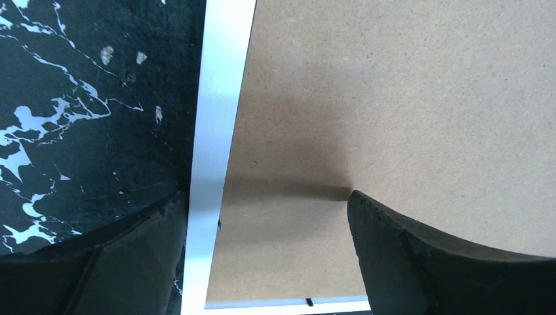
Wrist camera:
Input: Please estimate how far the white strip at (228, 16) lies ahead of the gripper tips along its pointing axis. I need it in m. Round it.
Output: 0.02 m
